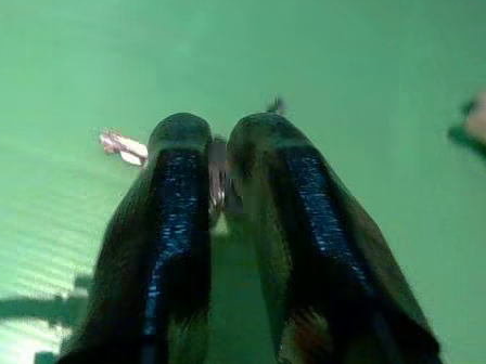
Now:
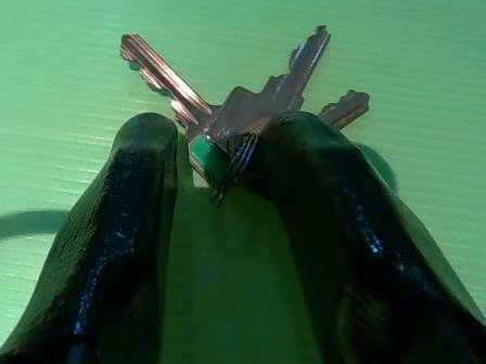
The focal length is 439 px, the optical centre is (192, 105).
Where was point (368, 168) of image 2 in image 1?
on the gripper
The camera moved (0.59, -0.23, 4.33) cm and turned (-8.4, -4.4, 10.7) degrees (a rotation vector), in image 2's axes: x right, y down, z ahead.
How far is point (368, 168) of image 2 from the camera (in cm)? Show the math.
Match in image 1: it moves with the camera, so can't triangulate
Depth by eye: about 8.2 cm
